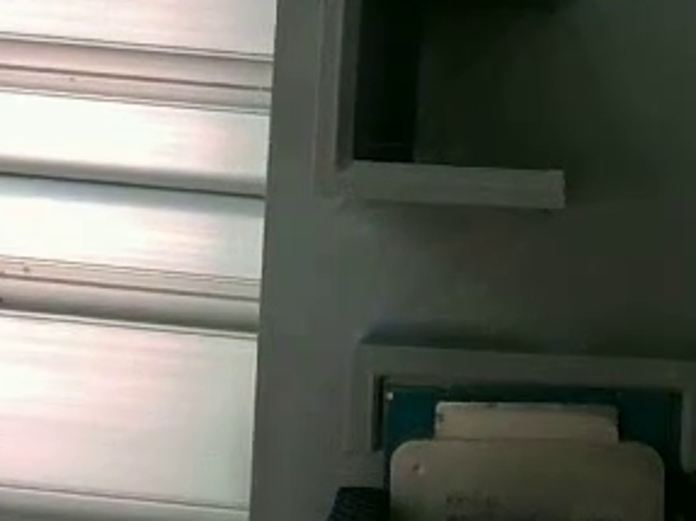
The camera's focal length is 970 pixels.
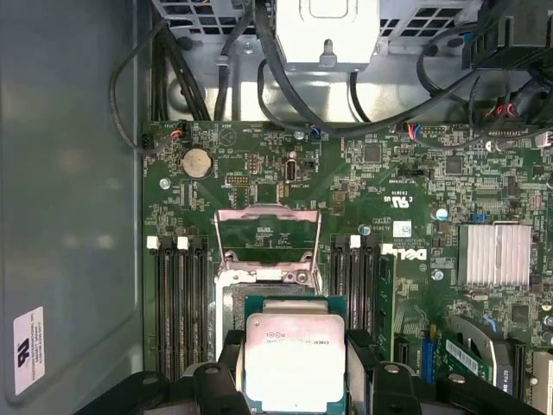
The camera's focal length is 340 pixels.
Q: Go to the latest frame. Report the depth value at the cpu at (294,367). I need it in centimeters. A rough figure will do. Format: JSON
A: {"result_cm": 15}
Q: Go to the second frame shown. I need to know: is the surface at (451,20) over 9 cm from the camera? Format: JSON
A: {"result": true}
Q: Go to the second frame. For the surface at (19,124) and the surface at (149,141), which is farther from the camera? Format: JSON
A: {"result": "surface at (149,141)"}
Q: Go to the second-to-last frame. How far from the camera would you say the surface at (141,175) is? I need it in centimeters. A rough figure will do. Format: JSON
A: {"result_cm": 17}
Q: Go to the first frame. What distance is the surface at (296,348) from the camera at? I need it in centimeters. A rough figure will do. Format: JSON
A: {"result_cm": 17}
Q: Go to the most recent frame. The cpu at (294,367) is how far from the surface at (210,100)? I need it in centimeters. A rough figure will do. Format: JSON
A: {"result_cm": 20}
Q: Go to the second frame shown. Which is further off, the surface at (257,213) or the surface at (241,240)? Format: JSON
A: {"result": "surface at (241,240)"}
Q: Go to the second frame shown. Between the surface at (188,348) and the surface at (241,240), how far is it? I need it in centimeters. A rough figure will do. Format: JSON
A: {"result_cm": 9}
